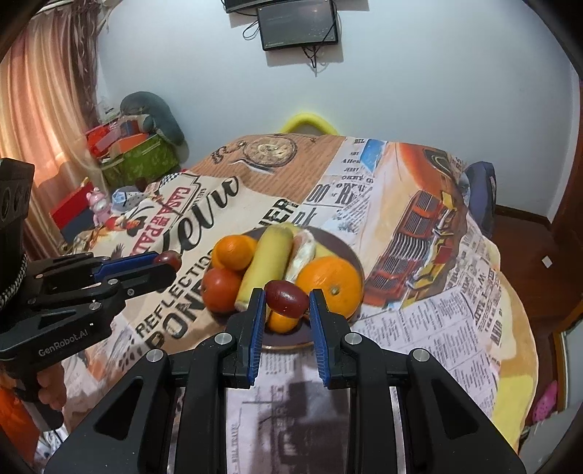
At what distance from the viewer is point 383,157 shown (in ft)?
1.43

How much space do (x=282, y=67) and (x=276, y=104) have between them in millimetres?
236

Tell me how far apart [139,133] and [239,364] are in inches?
65.41

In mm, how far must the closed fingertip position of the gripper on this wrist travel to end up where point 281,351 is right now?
109

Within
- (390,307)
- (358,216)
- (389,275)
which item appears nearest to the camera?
(390,307)

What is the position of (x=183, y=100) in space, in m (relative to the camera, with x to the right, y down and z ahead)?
(-0.690, -0.961, 1.202)

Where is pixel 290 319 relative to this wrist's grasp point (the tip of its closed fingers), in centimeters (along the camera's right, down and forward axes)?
(0.5, 3.8, 7.8)

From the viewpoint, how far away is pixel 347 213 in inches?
14.07

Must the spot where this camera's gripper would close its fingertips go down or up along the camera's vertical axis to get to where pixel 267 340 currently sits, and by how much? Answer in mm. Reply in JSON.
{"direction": "down", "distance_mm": 61}

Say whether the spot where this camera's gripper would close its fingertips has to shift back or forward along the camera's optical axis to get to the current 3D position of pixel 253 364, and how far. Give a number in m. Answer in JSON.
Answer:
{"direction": "back", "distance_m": 0.058}

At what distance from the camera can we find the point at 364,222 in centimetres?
33.1

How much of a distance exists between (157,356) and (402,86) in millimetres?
1347

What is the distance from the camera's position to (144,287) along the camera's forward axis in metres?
0.12

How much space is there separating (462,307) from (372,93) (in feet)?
3.84

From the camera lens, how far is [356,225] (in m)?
0.33

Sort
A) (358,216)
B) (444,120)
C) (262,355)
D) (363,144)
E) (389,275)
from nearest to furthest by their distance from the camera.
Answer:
(262,355) < (389,275) < (358,216) < (363,144) < (444,120)

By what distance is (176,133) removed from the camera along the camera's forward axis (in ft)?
4.27

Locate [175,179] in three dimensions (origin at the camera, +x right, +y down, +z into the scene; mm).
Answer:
(-260, -147, 480)

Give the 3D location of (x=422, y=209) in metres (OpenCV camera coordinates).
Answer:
(0.232, -0.054, 0.326)

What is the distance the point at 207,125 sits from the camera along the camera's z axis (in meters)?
1.31

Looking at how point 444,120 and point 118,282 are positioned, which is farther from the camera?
point 444,120

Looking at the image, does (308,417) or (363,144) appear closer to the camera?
(308,417)

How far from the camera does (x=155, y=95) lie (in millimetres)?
1108

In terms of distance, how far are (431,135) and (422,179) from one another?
0.97 metres

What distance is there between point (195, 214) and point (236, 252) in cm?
20.2

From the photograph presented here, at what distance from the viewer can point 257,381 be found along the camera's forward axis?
0.610 ft

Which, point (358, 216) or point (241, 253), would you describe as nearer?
point (241, 253)
